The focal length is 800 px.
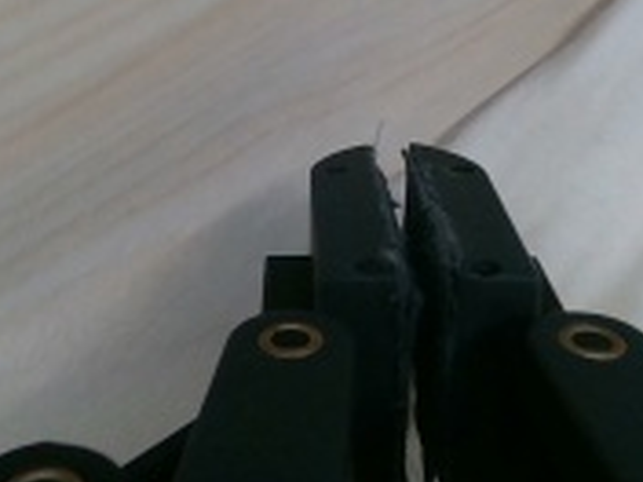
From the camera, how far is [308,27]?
0.135 meters

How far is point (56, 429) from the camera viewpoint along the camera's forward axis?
10.9 centimetres

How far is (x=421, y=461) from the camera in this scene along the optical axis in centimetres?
8.8

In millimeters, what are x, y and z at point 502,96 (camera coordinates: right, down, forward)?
(31, -24, 132)

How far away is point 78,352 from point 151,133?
3.6 cm

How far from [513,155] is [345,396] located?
0.074 metres

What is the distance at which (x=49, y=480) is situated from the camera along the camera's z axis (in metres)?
0.062

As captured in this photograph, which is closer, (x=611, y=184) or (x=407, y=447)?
(x=407, y=447)

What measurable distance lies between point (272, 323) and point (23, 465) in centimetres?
2.5

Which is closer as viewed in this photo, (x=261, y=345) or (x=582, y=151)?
(x=261, y=345)

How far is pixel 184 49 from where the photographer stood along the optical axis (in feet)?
0.433

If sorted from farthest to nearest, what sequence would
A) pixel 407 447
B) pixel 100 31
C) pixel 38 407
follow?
pixel 100 31, pixel 38 407, pixel 407 447

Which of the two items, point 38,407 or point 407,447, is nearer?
point 407,447

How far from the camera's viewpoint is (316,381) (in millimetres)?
68

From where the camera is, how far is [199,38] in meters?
0.133

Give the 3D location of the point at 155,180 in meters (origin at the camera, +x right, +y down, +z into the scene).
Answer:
(-0.026, -0.010, 0.123)

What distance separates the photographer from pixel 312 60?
0.133m

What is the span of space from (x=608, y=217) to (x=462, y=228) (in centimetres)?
5.2

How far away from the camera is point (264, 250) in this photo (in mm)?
120

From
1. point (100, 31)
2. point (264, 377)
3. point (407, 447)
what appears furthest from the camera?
point (100, 31)

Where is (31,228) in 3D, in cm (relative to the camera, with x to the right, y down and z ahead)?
(-4.3, -0.2, 11.9)

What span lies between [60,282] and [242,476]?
0.067 m

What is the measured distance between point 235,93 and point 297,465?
8.2cm
